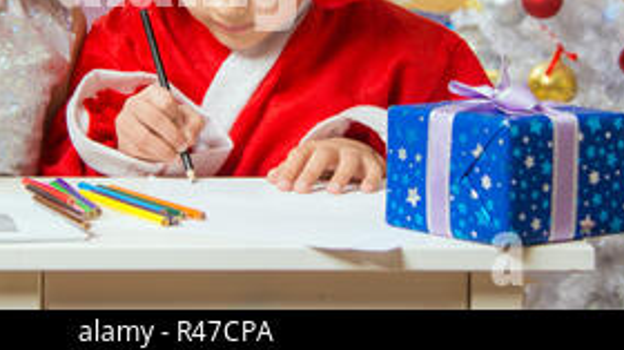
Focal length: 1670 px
From this vantage point, how far off is the blue pencil at pixel (134, 201)? Tell me briefly.

1.3 m or so.

Measure the blue pencil at pixel (134, 201) to the blue gift box at pixel (507, 175), straight line. Tell me briefly.

Looks like 0.3 m.

Estimate the distance from the camera to the blue gift box. Tell me briefly.

The blue gift box sits about 1.2 m away.

Distance of the pencil at pixel (163, 81) from the lens? Tell me briefly.

That's 1.5 m.

